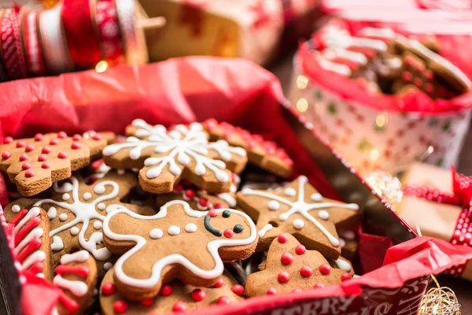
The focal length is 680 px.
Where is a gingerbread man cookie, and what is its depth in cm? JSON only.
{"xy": [175, 246], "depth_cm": 38.4}
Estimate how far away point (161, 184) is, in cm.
42.5
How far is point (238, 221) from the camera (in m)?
0.409
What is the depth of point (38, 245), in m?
0.384
